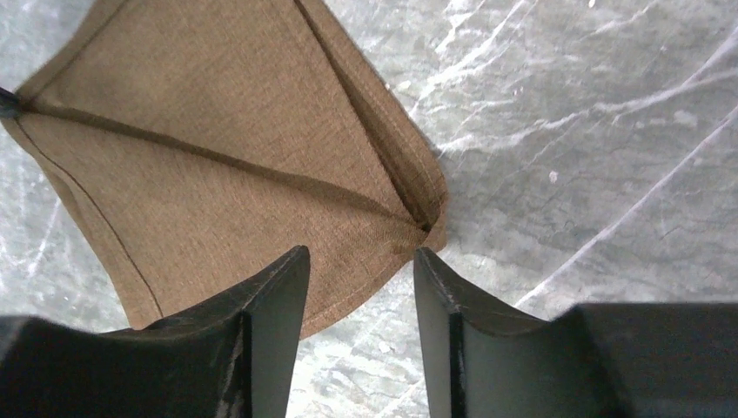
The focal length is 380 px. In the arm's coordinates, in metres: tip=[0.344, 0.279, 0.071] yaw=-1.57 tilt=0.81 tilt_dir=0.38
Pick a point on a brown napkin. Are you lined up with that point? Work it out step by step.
Brown napkin: pixel (216, 131)
Where the gripper would land if lowered straight down: (399, 232)
Gap right in the picture ≈ -0.122 m
Gap up in the picture ≈ 0.055 m
Picture right, in the arm's axes = (cos(yaw), sin(yaw)) = (cos(-1.57), sin(-1.57)) = (0.001, -1.000)
Picture up, in the arm's axes = (-sin(yaw), cos(yaw)) = (1.000, 0.001)
Move = gap right * picture right + gap up * picture up = -0.122 * (0.001, -1.000) + 0.055 * (1.000, 0.001) = (0.055, 0.122) m
Target = tip + move = (0.344, 0.279) + (0.055, 0.122) = (0.399, 0.401) m
Distance to move = sqrt(0.055^2 + 0.122^2) = 0.134 m
Lined up (within 0.02 m)? 0.134 >= 0.02, so no
